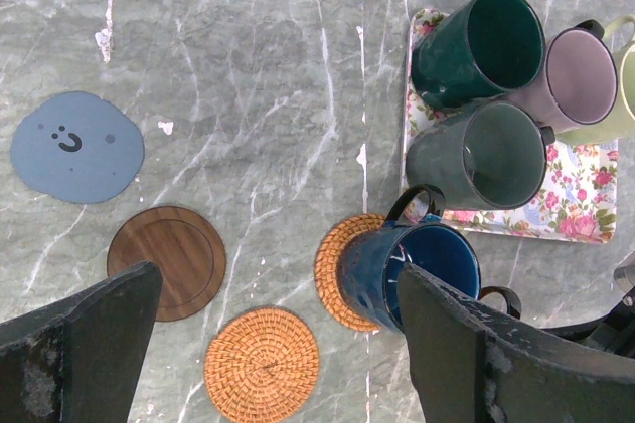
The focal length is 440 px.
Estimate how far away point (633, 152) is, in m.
0.545
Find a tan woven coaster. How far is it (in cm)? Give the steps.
Pixel: (261, 367)
Endpoints: (219, 409), (305, 324)
Size in pixels = √((305 - 219)² + (409 - 324)²) = 121 px
Actual size ≈ 9.8 cm
Depth = focal length × actual size / size in pixels = 440 × 9.8 / 121 = 35.6 cm
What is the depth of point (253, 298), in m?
0.368
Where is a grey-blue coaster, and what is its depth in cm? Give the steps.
Pixel: (76, 146)
Endpoints: (56, 197), (101, 98)
Size in pixels = √((101 - 56)² + (197 - 98)²) = 109 px
Actual size ≈ 8.2 cm
Depth = focal length × actual size / size in pixels = 440 × 8.2 / 109 = 33.1 cm
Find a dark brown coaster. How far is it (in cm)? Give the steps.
Pixel: (168, 236)
Endpoints: (128, 221), (213, 298)
Size in pixels = √((213 - 128)² + (298 - 221)²) = 115 px
Actual size ≈ 8.9 cm
Depth = focal length × actual size / size in pixels = 440 × 8.9 / 115 = 34.1 cm
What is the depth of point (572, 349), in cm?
7.8
